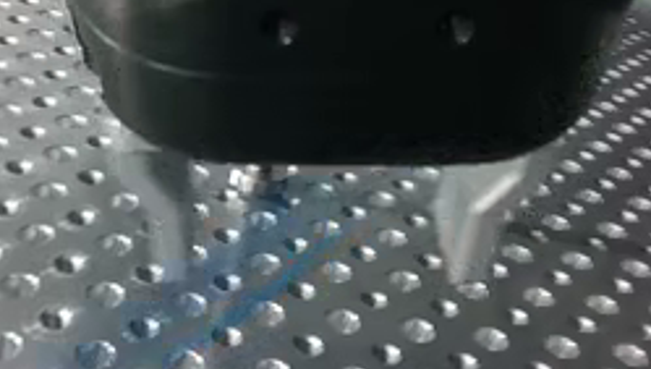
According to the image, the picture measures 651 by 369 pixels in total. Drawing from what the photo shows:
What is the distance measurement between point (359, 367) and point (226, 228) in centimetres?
5.8

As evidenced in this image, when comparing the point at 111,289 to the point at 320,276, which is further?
the point at 320,276

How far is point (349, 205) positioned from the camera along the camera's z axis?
0.248 meters

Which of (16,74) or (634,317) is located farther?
(16,74)

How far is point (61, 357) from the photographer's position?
16.9 centimetres

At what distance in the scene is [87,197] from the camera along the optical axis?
21.8 centimetres

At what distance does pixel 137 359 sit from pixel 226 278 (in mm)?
38

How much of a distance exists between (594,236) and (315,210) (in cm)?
9.6

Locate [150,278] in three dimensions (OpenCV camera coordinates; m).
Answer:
(-0.044, 0.024, 0.197)

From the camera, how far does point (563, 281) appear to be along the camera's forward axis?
0.244 m

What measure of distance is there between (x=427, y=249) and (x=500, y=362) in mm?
45

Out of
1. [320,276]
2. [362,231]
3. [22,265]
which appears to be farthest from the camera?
[362,231]

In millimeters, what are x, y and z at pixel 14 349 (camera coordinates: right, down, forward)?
(-68, 36, 168)

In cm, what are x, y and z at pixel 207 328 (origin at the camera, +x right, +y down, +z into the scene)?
(-2.8, 3.5, 18.8)

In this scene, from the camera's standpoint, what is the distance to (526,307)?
22.6 centimetres

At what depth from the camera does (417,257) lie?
0.766 feet

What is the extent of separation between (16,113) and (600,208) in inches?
7.85

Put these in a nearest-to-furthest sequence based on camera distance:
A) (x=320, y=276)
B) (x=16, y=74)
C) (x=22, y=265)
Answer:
(x=22, y=265) < (x=320, y=276) < (x=16, y=74)

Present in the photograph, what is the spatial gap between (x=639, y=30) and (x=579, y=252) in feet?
0.863

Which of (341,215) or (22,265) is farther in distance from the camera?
(341,215)

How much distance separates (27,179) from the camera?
21.8 centimetres

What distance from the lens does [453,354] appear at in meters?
0.202

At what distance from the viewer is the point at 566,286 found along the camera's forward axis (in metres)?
0.240
